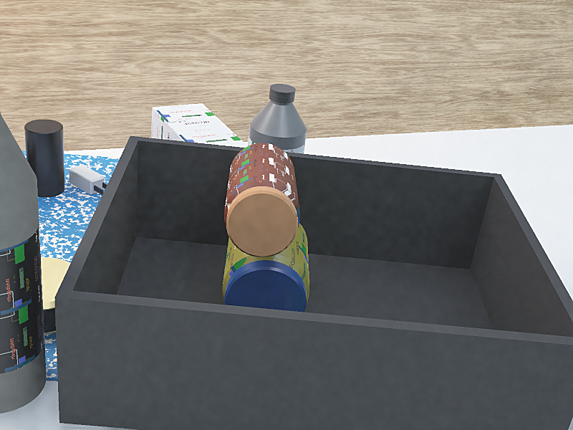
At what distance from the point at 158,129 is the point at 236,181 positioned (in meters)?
0.284

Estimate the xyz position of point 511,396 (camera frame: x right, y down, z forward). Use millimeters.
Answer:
(173, 140, 594)

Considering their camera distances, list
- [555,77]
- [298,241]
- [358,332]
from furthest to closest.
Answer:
[555,77], [298,241], [358,332]

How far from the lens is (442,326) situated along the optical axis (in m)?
0.573

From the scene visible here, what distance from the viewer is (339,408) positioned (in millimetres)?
600

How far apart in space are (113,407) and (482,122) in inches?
43.23

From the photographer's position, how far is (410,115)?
1438 millimetres

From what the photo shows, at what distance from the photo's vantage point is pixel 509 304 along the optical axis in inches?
29.17

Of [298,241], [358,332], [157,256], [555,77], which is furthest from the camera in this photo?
[555,77]

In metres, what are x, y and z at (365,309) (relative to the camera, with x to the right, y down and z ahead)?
(0.081, 0.097, 0.787)

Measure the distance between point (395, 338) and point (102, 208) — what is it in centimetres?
27.8

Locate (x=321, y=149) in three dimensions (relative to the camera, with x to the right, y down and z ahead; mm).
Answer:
(52, -98, 1153)

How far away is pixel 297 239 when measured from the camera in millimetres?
754

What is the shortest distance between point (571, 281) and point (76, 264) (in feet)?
1.898

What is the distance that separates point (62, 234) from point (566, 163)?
784 millimetres

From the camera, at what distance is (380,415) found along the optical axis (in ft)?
1.980

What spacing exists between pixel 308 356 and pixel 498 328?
0.272 metres

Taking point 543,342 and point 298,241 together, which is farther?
point 298,241

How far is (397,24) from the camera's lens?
1334mm

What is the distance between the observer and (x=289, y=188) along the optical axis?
0.670 m

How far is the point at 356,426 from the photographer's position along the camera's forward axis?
60.9cm

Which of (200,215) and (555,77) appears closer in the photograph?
(200,215)
